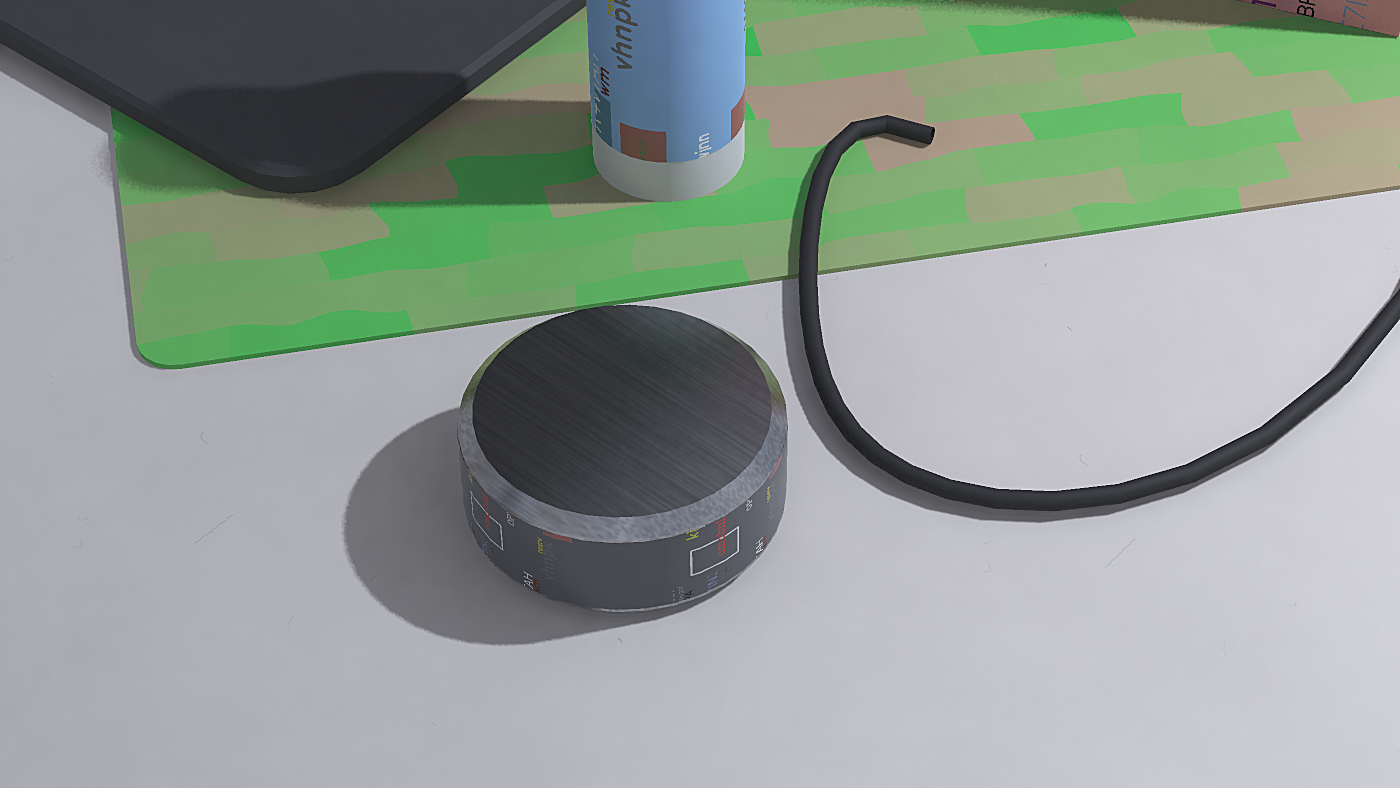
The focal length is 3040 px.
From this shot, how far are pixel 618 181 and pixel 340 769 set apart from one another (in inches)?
8.74

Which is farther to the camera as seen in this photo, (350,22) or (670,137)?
(350,22)

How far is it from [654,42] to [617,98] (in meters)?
0.027

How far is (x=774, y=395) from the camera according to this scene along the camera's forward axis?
2.572 ft

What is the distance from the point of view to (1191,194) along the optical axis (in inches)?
34.93

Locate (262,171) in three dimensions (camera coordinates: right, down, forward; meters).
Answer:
(-0.127, -0.065, 0.884)

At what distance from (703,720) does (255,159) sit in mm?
239

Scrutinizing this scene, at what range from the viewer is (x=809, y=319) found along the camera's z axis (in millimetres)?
843

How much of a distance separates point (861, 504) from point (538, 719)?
0.360 ft

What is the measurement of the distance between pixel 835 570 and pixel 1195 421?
11.3cm

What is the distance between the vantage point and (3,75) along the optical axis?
3.061 ft

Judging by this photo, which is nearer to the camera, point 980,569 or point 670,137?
point 980,569

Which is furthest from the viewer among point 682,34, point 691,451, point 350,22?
point 350,22

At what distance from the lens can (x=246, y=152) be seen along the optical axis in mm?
888

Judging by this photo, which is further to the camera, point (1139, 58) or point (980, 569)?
point (1139, 58)

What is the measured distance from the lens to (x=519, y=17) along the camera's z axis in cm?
93.3

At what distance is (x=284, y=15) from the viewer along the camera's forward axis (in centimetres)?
93.4

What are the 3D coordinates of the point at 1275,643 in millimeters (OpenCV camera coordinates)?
(145, 63, 768)

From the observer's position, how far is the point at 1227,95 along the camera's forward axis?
0.919 m

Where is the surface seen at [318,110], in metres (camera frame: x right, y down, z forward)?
(-0.113, -0.084, 0.902)

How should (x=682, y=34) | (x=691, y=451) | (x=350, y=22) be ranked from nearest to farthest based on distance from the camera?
(x=691, y=451), (x=682, y=34), (x=350, y=22)

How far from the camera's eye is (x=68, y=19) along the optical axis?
934mm

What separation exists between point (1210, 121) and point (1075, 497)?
0.168 metres
